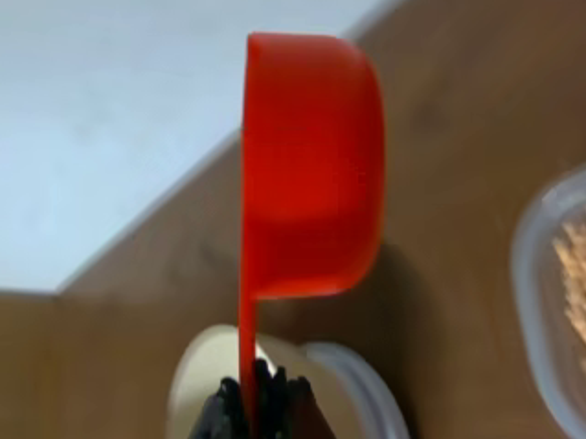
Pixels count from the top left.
> Compute the depth of the point at column 125, row 112 in camera coordinates.
21.9 inches
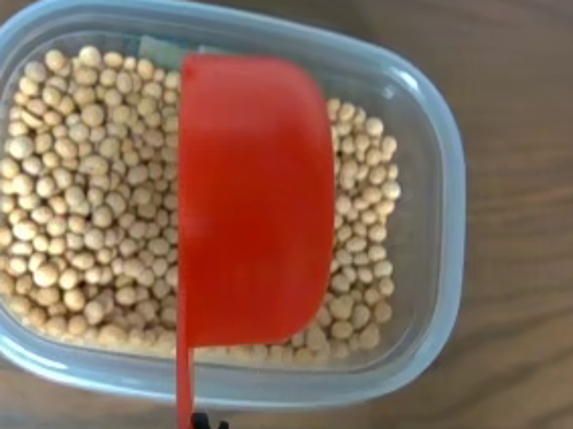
> Compute the depth of the point at column 122, row 183 in camera coordinates.
8.2 inches
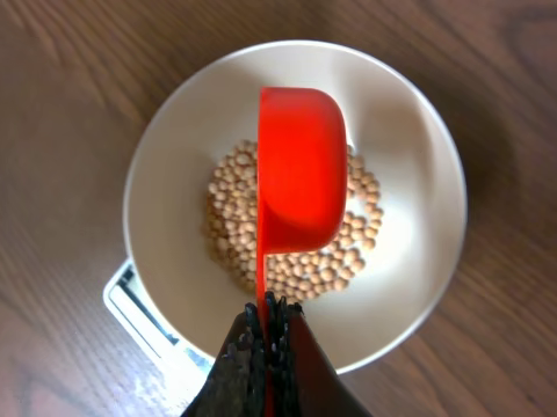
> Compute the depth of the point at column 110, row 59 in camera coordinates.
13.2 inches
